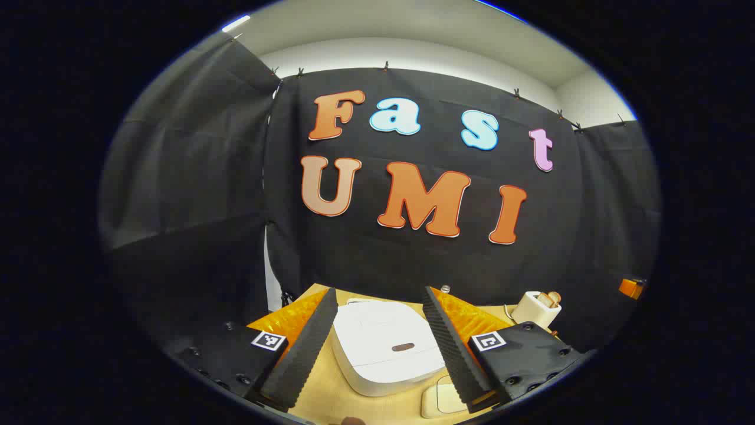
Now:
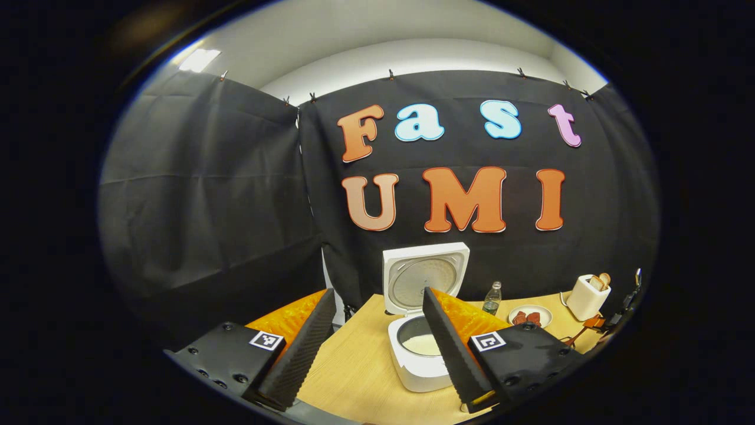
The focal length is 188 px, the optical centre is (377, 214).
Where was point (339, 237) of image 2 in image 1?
[286, 217]
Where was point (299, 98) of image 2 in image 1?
[287, 71]
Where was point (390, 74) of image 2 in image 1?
[385, 66]
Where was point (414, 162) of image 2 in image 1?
[381, 153]
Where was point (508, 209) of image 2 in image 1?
[465, 217]
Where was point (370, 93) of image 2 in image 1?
[358, 79]
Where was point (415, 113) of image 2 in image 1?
[396, 106]
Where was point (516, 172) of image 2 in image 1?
[480, 182]
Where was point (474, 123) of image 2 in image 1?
[452, 128]
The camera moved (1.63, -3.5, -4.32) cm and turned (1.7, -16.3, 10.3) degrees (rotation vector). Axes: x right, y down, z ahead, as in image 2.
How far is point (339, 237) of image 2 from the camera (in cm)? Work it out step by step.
Same point in image 1: (286, 217)
Lens distortion: too large to triangulate
Depth by eye ≈ 111.5 cm
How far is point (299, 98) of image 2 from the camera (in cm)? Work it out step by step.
Same point in image 1: (287, 71)
Lens distortion: too large to triangulate
Depth by eye ≈ 102.9 cm
